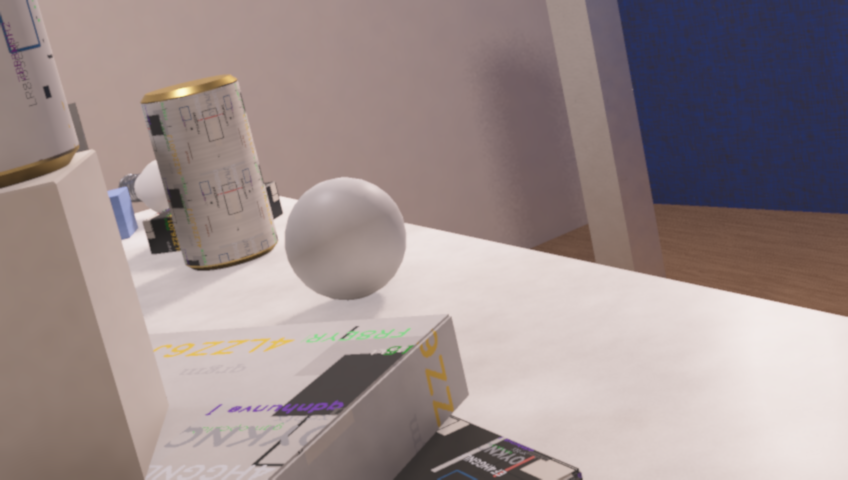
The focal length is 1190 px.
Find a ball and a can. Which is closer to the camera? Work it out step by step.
Ball: pixel (345, 238), depth ≈ 61.6 cm
Can: pixel (210, 172), depth ≈ 77.7 cm
Compare the depths: 61.6 < 77.7
Closer to the camera: ball
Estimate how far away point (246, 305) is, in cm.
69.2
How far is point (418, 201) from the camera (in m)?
3.973
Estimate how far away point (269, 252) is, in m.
0.813
